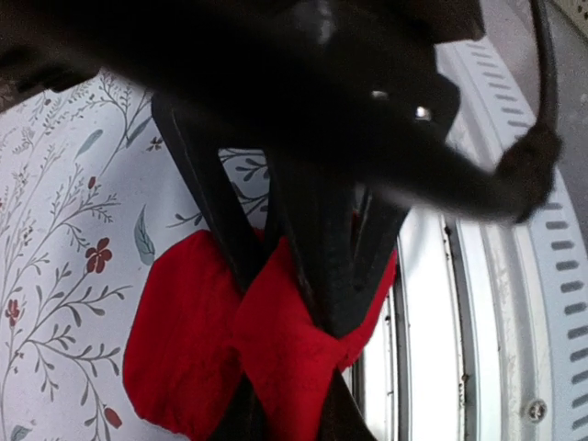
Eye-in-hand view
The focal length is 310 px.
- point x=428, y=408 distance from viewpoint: 98 mm
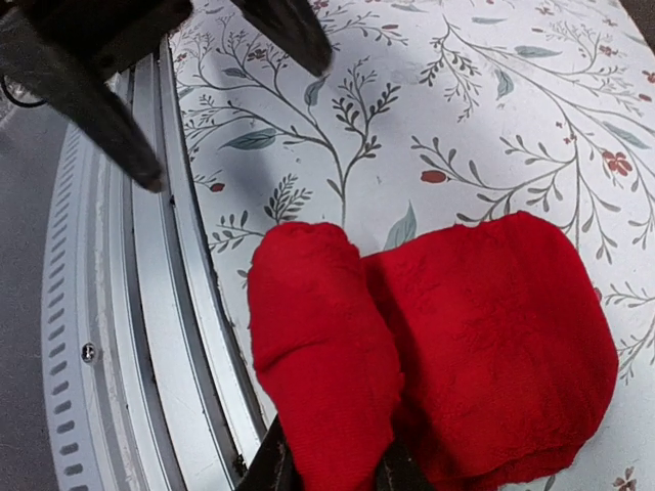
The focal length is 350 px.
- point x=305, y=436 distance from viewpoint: 64 mm
